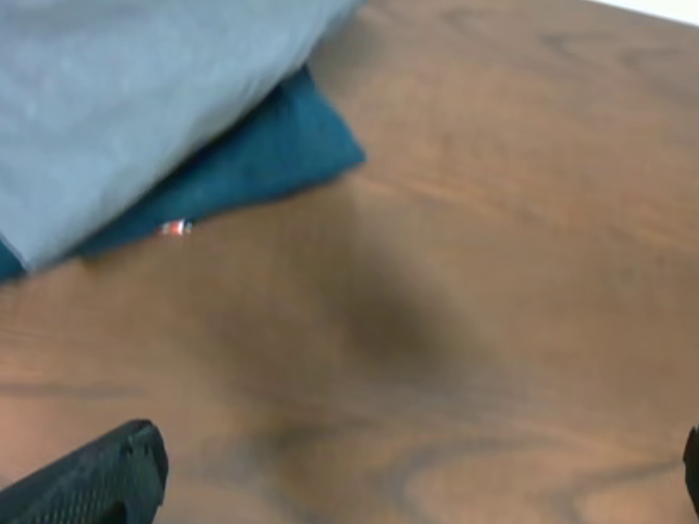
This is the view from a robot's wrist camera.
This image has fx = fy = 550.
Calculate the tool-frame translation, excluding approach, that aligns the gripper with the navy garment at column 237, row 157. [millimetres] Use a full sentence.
The in-plane displacement from the gripper axis to the navy garment at column 237, row 157 amounts to 128 mm to the left and 34 mm down.

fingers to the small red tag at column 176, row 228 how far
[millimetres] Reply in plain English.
Distance from the fingertips to the small red tag at column 176, row 228: 340 mm.

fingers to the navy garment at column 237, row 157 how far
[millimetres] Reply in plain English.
Distance from the fingertips to the navy garment at column 237, row 157: 318 mm.

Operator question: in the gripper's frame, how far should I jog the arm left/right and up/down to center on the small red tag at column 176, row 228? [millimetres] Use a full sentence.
It's 175 mm to the left and 82 mm down.

